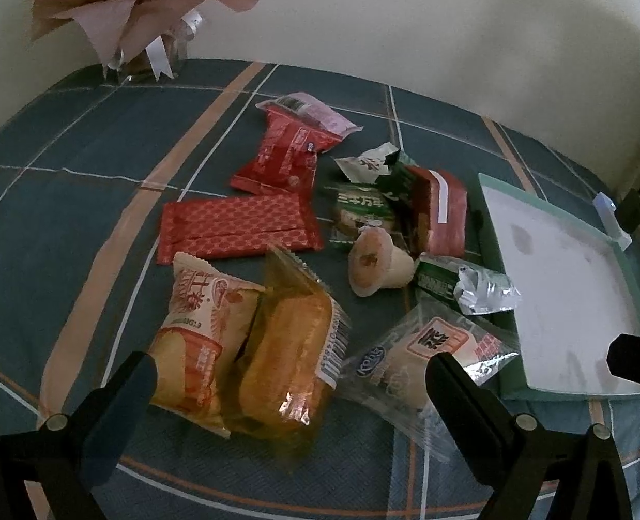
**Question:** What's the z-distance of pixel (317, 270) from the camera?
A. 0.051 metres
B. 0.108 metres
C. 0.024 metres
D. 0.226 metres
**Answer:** D

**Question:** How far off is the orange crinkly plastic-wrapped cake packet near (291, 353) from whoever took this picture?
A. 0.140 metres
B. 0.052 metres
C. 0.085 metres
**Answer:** A

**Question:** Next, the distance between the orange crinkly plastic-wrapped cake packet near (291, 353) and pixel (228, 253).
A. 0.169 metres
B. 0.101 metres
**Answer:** B

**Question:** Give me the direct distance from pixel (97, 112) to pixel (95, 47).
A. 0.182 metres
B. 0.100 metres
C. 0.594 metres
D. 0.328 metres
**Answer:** B

